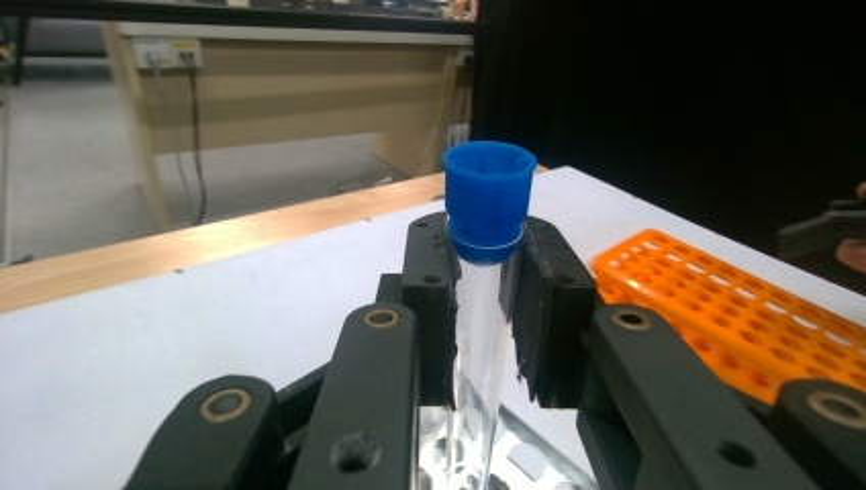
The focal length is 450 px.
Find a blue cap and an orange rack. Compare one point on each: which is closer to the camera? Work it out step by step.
Blue cap: at (476, 211), depth ≈ 9.0 cm
Orange rack: at (768, 339), depth ≈ 33.6 cm
Depths: 9.0 < 33.6
Answer: blue cap
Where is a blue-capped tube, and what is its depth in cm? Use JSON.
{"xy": [501, 178], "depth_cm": 8.6}
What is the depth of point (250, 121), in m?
1.541
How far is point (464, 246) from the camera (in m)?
0.095
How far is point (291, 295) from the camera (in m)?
0.385
